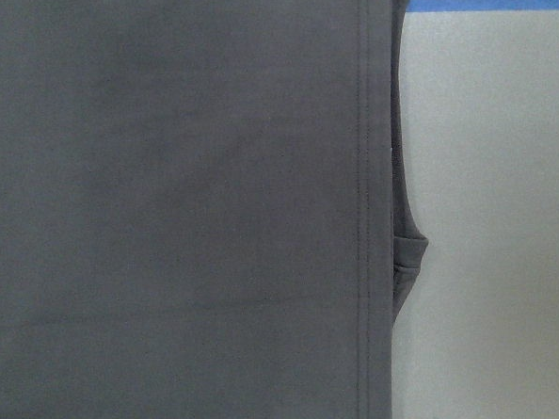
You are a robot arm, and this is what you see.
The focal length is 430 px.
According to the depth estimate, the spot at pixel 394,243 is 11.0 inches from the camera.
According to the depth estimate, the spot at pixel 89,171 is 11.8 inches from the camera.
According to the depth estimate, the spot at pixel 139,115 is 11.8 inches from the camera.
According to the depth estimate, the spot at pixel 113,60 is 11.9 inches from the camera.
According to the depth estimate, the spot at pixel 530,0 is 11.2 inches from the camera.
